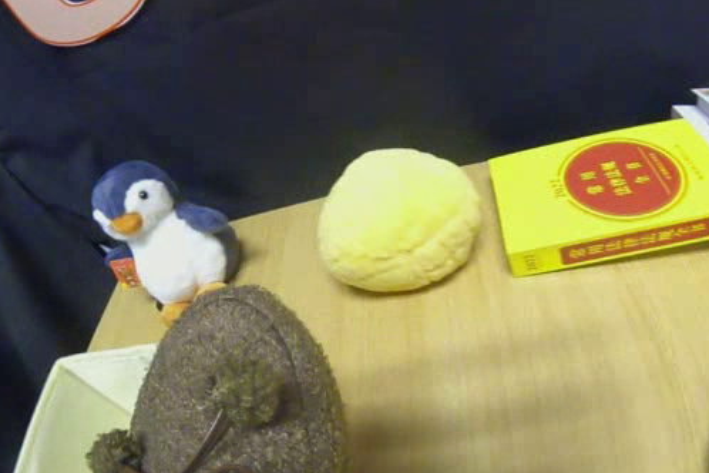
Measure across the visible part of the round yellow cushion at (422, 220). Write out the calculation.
True size ≈ 16.3 cm
Opposite edges: (318, 220), (481, 220)
Size in pixels = 481 - 318 = 163 px
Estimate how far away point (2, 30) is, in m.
0.553
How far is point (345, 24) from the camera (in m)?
0.512
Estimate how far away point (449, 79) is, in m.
0.548
